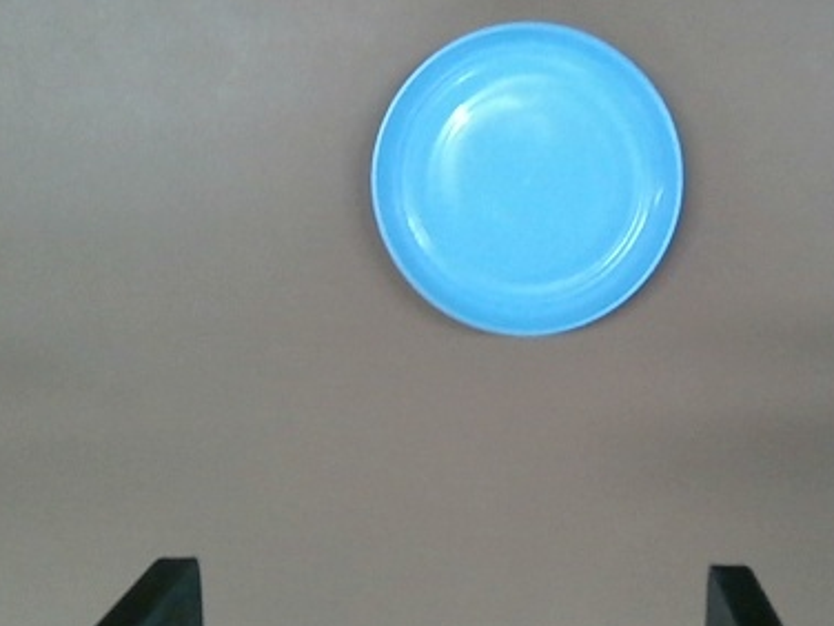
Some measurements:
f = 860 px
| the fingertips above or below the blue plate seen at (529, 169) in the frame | below |
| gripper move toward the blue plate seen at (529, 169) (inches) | right: 1, up: 3, forward: 16 |
